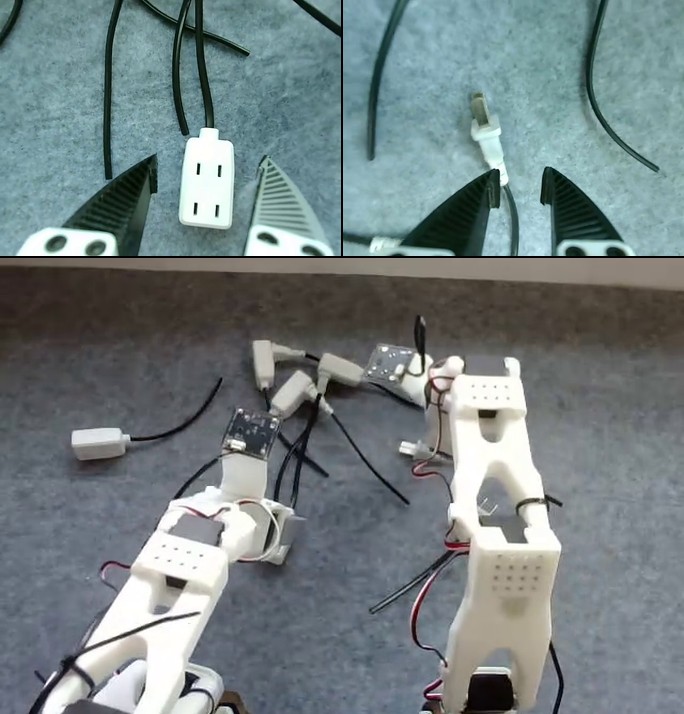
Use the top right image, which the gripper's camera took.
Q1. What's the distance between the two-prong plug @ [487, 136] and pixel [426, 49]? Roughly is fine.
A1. approx 6 centimetres

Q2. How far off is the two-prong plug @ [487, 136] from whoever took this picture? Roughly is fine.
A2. Roughly 15 centimetres from the viewpoint.

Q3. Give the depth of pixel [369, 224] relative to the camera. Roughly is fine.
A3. 17 centimetres, roughly.

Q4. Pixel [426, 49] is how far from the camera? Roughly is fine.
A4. The camera is 13 centimetres from pixel [426, 49].

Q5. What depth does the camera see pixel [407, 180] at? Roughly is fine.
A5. Estimated at 16 centimetres.

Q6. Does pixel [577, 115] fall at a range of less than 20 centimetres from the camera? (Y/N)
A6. Y

